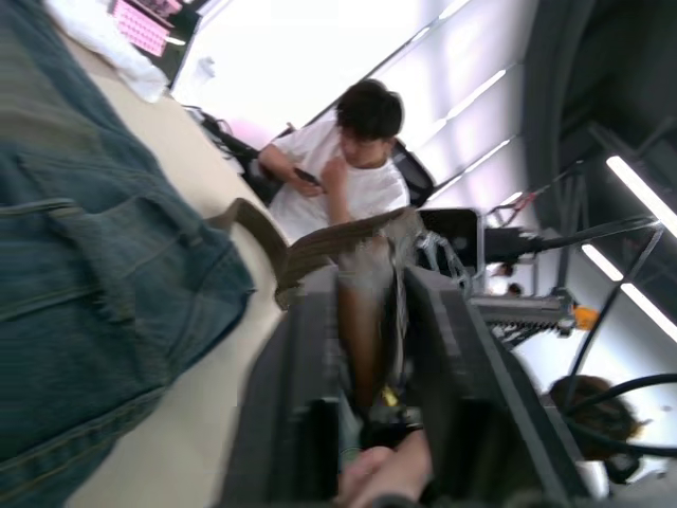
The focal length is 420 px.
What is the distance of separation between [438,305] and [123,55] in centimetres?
54.4

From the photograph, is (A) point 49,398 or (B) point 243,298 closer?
(A) point 49,398

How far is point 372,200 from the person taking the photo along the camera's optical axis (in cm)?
146.6

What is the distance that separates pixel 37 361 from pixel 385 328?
131 millimetres

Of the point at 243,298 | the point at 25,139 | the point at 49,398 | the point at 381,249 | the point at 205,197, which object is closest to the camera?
the point at 381,249

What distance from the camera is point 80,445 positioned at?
0.14 meters

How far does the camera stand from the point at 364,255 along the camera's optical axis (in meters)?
0.09

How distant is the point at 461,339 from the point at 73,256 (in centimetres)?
17.1

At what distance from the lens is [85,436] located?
0.14 m

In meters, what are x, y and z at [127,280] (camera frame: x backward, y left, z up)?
(-0.217, 0.110, -0.016)

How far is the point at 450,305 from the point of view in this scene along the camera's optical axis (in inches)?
3.13

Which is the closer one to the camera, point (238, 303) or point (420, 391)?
point (420, 391)

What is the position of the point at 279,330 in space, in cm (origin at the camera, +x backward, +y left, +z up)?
(-7.6, 1.1, -1.4)

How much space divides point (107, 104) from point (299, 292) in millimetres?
412

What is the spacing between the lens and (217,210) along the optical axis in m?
0.48

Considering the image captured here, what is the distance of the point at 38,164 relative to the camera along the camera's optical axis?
25.2cm

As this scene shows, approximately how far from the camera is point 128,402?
0.17 metres

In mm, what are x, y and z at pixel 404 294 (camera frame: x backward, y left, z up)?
(-91, -14, -10)

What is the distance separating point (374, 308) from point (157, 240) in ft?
0.81

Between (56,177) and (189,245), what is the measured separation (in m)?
0.10

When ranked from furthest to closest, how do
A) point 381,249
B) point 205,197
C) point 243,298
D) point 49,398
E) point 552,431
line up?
point 205,197 → point 243,298 → point 49,398 → point 381,249 → point 552,431

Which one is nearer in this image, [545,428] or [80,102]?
[545,428]

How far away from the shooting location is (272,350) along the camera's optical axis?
7.1 centimetres
